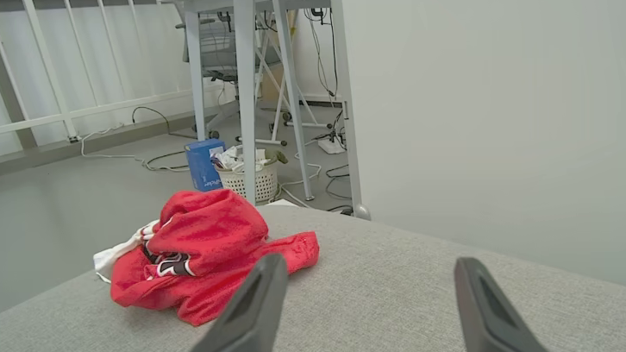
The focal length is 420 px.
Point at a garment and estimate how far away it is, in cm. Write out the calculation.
Position in the image: (197, 256)
Edge pixels: (113, 300), (263, 219)
Apparent size = √((263 − 113)² + (300 − 219)²) = 170 px
Physical size ≈ 13.9 cm
Depth = focal length × physical size ÷ apparent size = 420 × 13.9 ÷ 170 = 34.3 cm
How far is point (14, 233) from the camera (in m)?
1.70
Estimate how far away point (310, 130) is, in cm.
265.5
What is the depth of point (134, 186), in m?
2.02
